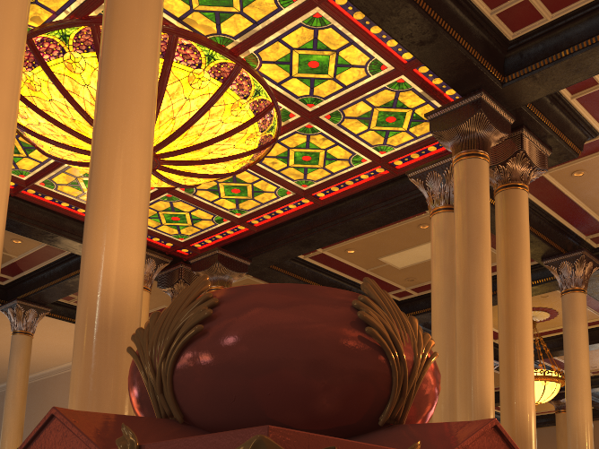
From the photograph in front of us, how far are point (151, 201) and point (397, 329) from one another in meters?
10.4

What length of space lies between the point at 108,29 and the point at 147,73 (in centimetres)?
35

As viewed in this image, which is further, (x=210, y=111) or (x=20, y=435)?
(x=20, y=435)

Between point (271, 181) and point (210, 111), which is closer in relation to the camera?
point (210, 111)

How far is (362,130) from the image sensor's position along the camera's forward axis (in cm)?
918

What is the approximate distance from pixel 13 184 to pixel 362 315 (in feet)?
34.7

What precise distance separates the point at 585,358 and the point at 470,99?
4814 mm

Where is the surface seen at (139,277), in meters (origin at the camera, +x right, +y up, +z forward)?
(-0.90, -0.30, 4.46)

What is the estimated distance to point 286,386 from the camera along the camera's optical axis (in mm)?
601

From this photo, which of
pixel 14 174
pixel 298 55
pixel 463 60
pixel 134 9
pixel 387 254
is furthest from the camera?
pixel 387 254

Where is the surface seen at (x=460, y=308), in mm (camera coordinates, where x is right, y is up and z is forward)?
(1528, -780, 7362)

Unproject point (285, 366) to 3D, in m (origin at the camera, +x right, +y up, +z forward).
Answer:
(-0.01, -0.11, 0.60)

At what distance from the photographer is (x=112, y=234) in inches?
175

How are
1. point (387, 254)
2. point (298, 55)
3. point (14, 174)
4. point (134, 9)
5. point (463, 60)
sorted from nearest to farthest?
point (134, 9), point (463, 60), point (298, 55), point (14, 174), point (387, 254)

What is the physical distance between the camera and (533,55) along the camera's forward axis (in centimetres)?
770

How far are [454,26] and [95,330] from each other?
452 cm

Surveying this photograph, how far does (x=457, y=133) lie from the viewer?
26.4ft

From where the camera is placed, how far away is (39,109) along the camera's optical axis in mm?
8296

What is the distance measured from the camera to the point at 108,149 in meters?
4.66

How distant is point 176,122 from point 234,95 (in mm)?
633

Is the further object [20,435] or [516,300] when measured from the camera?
[20,435]

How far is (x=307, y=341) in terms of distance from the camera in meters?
0.61

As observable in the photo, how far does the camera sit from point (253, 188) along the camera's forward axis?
10.5 meters
